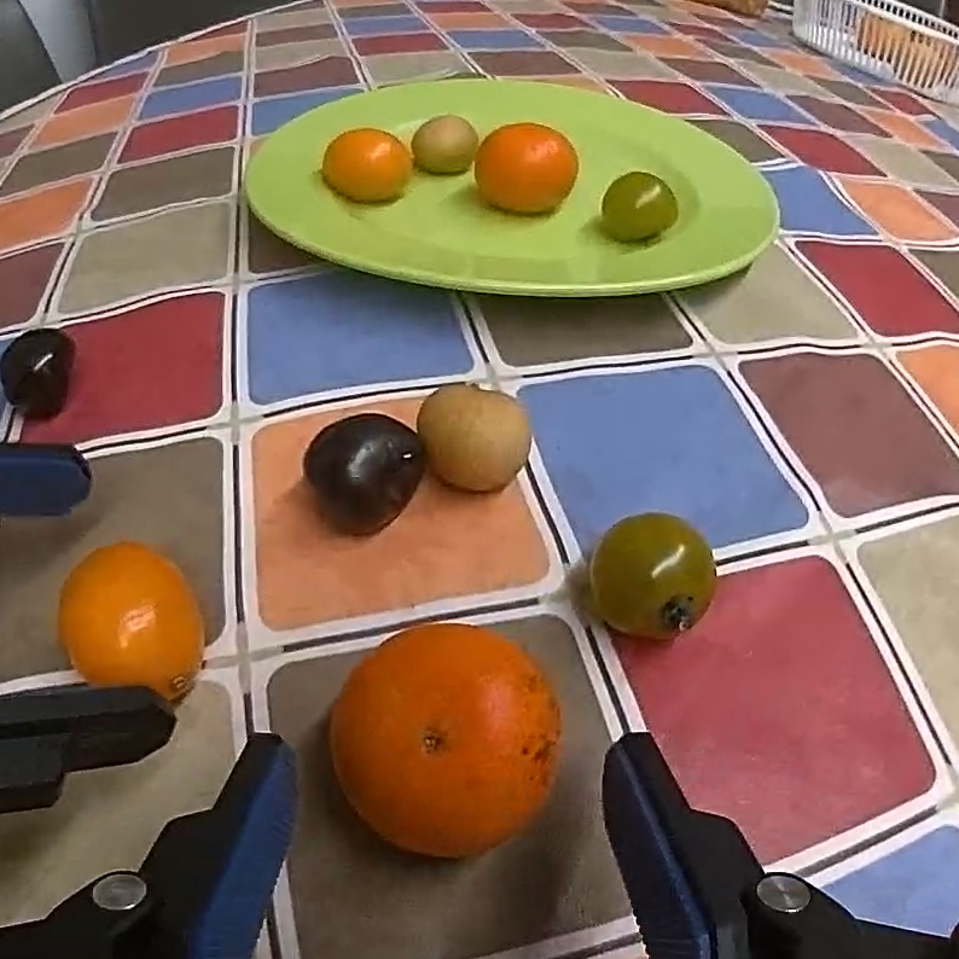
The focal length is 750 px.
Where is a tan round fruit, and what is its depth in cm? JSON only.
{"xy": [475, 432], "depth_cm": 17.4}
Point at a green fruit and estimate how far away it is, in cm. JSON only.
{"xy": [650, 574], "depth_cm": 14.9}
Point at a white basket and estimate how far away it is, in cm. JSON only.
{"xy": [864, 29], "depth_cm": 52.1}
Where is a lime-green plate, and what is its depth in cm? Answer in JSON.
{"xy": [441, 237], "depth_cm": 26.1}
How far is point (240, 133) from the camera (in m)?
0.349
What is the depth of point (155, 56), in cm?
49.6
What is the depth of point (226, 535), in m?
0.180
